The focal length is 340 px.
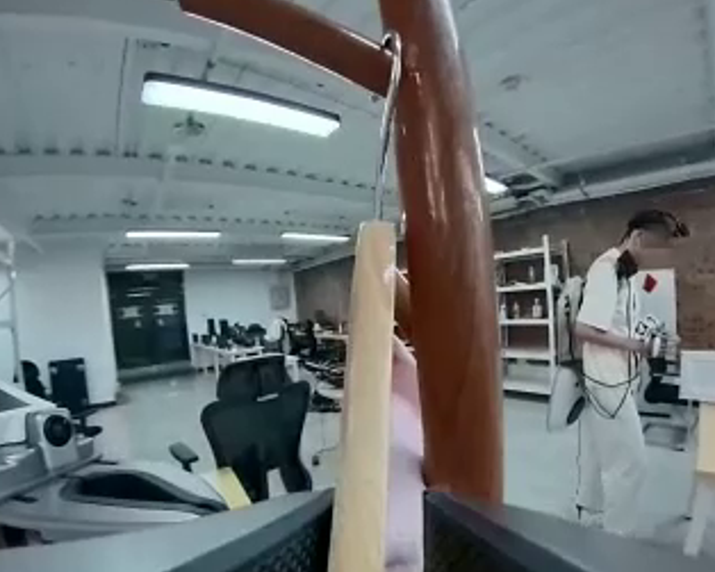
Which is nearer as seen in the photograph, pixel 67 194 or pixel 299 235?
pixel 67 194

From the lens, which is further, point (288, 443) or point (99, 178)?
point (99, 178)

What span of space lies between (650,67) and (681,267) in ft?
7.466

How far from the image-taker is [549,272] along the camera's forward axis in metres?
3.808

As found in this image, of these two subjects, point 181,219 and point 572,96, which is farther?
point 181,219

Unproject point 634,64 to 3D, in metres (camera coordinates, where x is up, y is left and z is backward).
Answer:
(1.669, -1.972, -1.893)

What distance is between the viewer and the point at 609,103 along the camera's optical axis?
245.7 centimetres

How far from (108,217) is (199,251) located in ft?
5.237

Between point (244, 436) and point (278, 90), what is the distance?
2245 millimetres

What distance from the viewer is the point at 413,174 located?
0.415 ft

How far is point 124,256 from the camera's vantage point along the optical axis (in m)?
5.170

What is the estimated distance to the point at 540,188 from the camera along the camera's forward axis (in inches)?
158.50

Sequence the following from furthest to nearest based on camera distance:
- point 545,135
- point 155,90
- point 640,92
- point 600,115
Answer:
point 545,135 → point 600,115 → point 640,92 → point 155,90

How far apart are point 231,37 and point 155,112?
1.171 meters

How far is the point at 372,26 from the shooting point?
179.1cm

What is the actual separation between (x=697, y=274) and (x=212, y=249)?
21.859ft

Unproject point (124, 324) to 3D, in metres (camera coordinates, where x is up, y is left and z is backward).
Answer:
(-0.586, 3.939, -5.252)

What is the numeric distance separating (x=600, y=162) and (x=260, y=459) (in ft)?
14.719

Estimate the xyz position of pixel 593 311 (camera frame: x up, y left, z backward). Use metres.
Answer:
(-0.092, -1.003, -1.292)

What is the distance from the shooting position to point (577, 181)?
3.794 m

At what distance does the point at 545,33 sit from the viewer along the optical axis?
1.762m

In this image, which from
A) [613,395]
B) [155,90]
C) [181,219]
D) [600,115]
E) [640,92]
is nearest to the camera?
[613,395]

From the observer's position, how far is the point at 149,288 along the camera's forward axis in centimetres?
552.4
